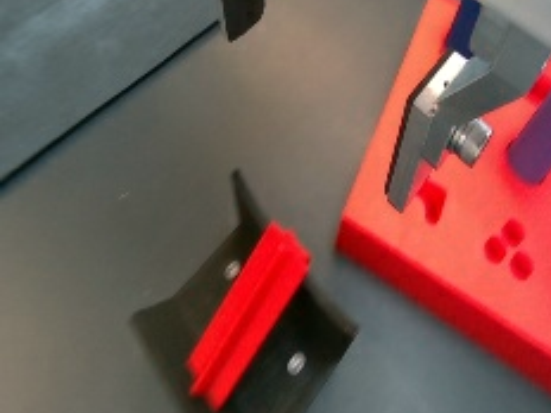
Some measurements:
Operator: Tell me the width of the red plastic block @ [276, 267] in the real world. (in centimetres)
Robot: 3.7
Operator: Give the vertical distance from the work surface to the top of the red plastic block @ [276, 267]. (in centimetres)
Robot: 8.7
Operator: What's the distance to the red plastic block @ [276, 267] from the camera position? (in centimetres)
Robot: 23.4
